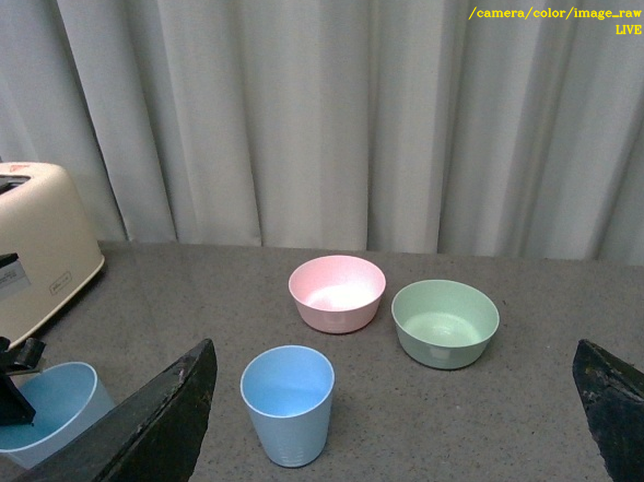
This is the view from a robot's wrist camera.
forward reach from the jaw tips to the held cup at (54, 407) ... 171 millimeters
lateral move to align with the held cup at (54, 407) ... left 257 millimeters
